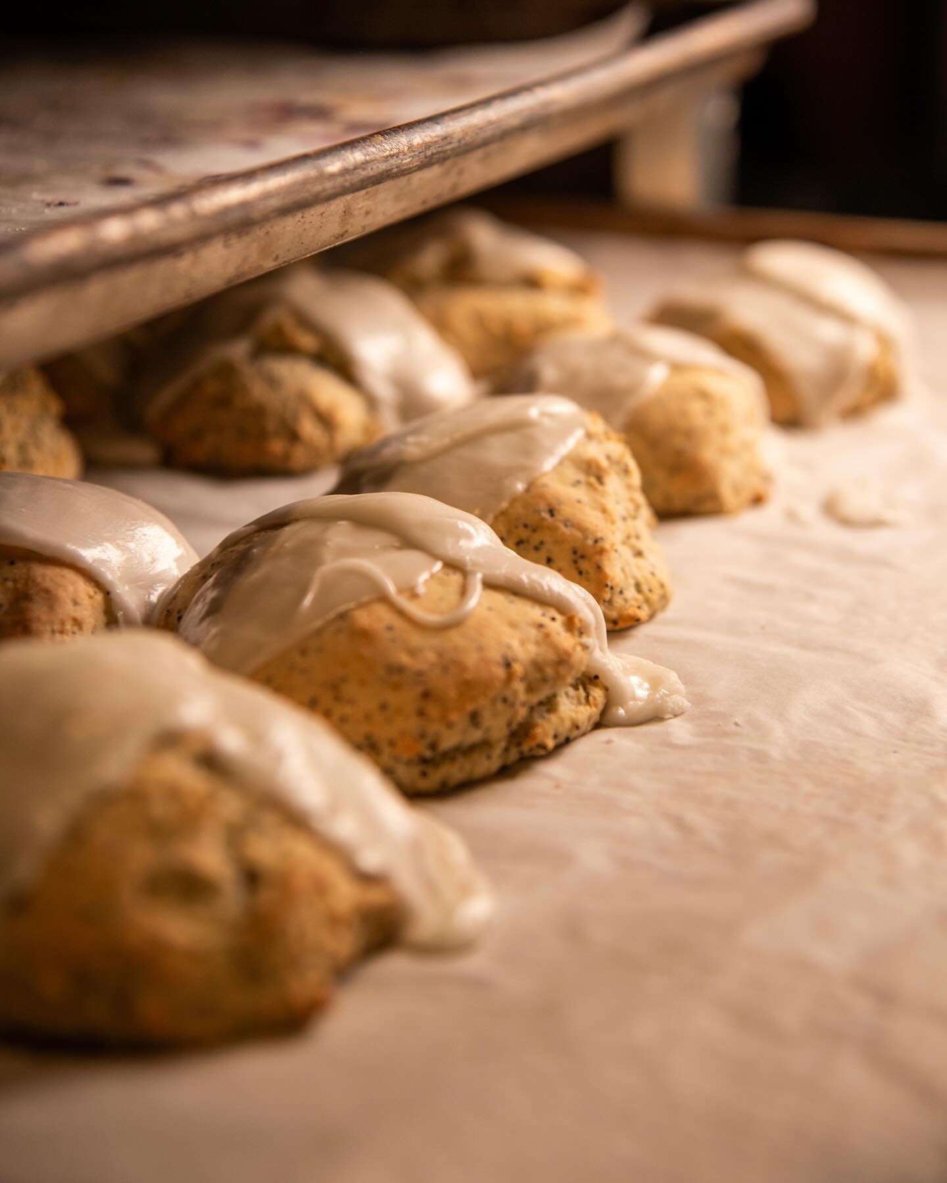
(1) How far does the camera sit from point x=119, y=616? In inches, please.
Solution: 18.2 in or so.
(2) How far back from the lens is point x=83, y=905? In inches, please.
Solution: 13.8 in, roughly.
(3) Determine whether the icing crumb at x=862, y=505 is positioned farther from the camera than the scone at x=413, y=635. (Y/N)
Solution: Y.
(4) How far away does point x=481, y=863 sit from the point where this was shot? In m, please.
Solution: It's 0.403 m away.
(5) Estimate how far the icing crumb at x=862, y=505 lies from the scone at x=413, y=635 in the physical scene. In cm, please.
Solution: roughly 21.0 cm
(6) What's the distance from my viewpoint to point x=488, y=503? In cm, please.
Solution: Roughly 47.2 cm from the viewpoint.
